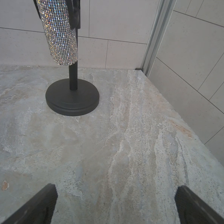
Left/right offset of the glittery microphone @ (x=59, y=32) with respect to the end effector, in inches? Left 3.1 in
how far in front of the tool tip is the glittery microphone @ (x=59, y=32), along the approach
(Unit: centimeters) ~13.6 cm
